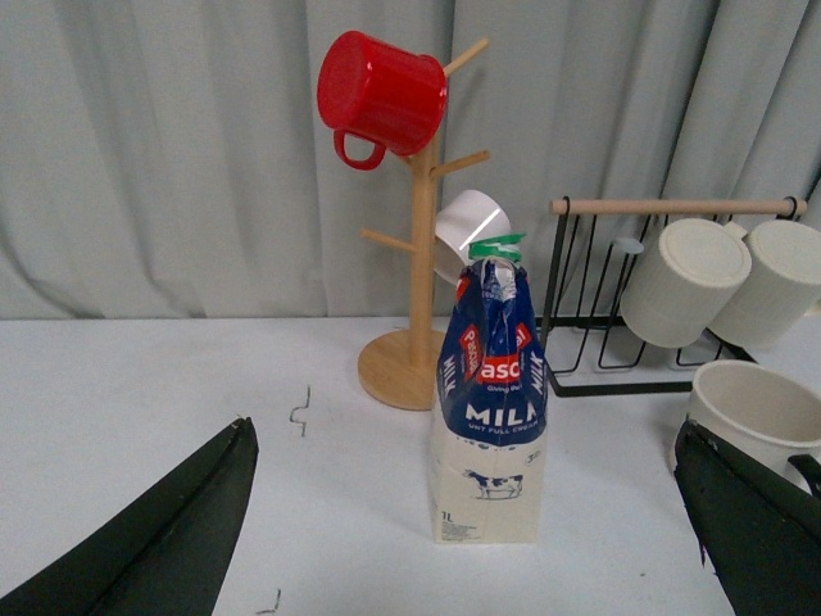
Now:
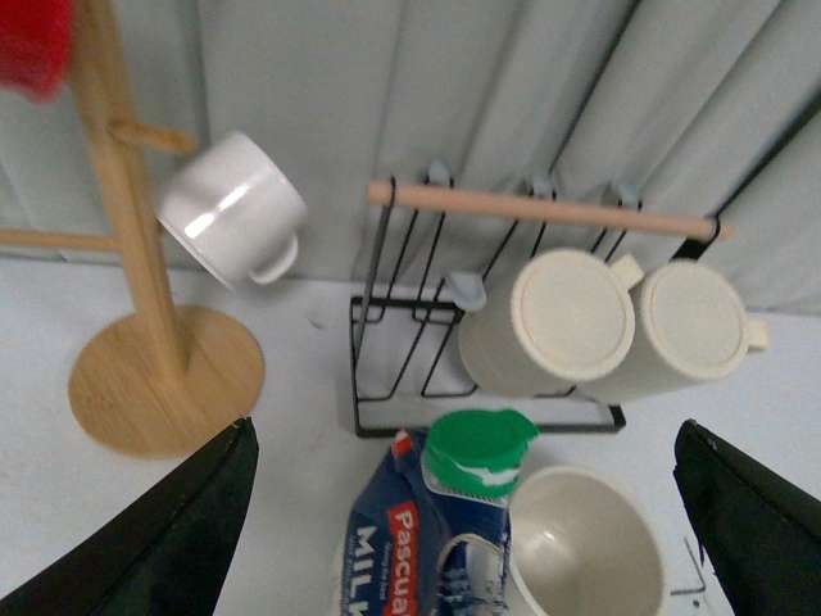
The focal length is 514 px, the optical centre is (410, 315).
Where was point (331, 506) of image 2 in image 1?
[552, 433]
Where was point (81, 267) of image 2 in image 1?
[340, 318]
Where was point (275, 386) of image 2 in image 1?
hidden
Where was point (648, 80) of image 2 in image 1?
[715, 123]
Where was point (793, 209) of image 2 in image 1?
out of view
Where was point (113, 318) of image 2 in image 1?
[369, 342]
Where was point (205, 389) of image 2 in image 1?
hidden
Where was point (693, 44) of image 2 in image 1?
[738, 96]
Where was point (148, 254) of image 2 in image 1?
[430, 254]
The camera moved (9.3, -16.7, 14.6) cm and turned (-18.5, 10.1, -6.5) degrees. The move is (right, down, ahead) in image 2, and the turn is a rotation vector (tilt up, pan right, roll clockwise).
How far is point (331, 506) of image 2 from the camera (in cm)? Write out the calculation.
Same point in image 1: (552, 433)
Lens distortion: small
Corrected for the turn = (552, 433) rotated by (18.5, -10.1, 6.5) degrees = (451, 273)
Disparity in y = 273 - 506 = -233 px
Pixels from centre = 273 - 315 = -42 px
Depth = (focal length × move down - pixels from centre × move ahead) / disparity = (514 × (-16.7) - (-42) × 14.6) / (-233) = (-8583.8 - (-613.2)) / (-233) = -7970.6 / (-233) = 34.2 cm
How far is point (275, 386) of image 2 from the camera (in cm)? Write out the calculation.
Same point in image 1: hidden, so can't triangulate
Estimated depth ≈ 39.1 cm
